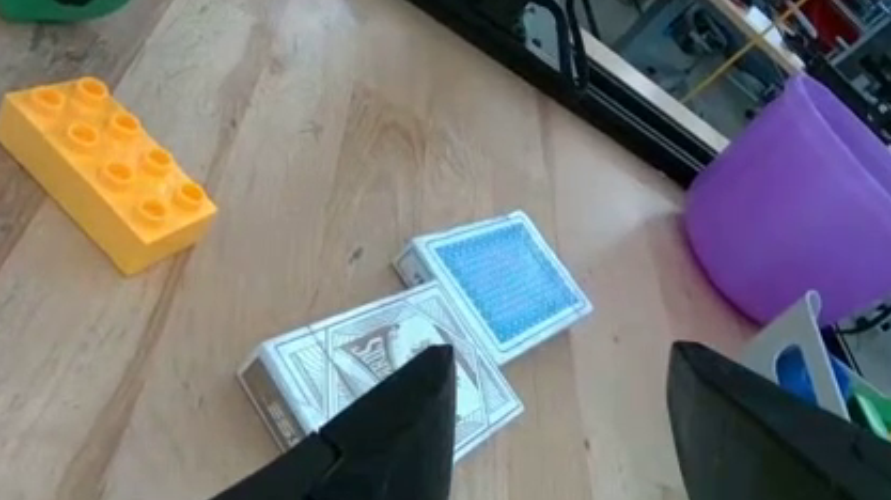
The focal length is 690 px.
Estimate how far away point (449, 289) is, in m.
0.288
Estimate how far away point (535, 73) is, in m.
0.515
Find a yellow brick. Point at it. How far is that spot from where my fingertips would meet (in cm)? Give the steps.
Where the fingertips would meet: at (561, 367), depth: about 10.9 cm
Yellow brick: at (73, 137), depth: about 21.0 cm
Ahead = object depth - fingertip depth = 21.0 - 10.9 = 10.1 cm
Right of the fingertips: about -13.9 cm
Down from the fingertips: about -5.3 cm
Distance = sqrt(ahead^2 + right^2 + down^2) = sqrt(10.1^2 + (-13.9)^2 + (-5.3)^2) = 18.0 cm
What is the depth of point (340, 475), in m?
0.064
